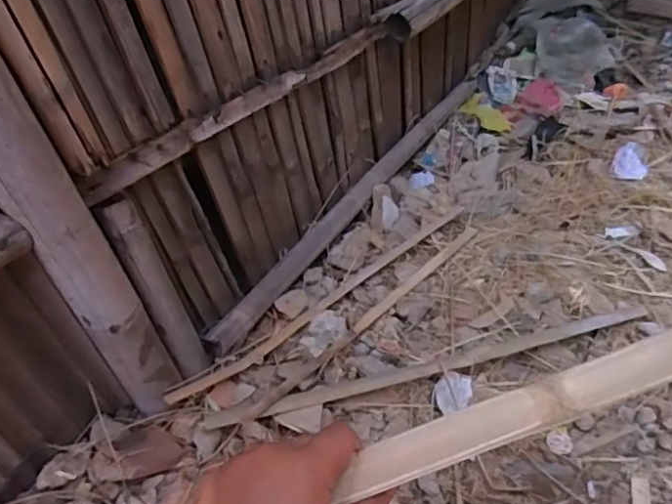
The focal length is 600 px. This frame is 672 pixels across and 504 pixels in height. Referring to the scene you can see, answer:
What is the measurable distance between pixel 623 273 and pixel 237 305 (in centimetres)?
66.6

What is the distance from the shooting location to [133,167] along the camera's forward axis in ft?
2.544

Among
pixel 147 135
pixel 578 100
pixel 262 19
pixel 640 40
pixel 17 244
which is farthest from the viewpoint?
pixel 640 40

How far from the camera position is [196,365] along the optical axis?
0.930m

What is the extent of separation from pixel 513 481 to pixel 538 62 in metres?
1.072

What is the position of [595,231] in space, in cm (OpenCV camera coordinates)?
(48.7, -3.8, 111.9)

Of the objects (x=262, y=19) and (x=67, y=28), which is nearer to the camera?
(x=67, y=28)

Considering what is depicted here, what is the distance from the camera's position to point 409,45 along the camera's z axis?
4.083 feet

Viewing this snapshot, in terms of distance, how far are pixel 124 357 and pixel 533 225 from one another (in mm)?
754

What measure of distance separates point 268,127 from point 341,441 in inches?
27.65

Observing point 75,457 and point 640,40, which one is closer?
point 75,457

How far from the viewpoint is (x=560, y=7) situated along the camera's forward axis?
1.612 meters

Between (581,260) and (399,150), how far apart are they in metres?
0.447

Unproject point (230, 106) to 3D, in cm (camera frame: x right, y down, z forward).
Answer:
(-15.3, -21.1, 88.7)

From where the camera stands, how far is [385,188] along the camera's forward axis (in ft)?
3.931

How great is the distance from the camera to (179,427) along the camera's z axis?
0.882 meters

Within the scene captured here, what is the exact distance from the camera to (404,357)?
984 millimetres

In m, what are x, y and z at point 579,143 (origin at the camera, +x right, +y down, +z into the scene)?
(0.525, -0.234, 1.286)

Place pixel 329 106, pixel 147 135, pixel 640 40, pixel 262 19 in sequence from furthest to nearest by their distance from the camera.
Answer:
pixel 640 40
pixel 329 106
pixel 262 19
pixel 147 135

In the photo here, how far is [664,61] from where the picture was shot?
1.492m

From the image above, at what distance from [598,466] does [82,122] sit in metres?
0.806

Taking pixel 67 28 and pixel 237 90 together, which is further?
pixel 237 90

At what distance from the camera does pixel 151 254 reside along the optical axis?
0.807 m
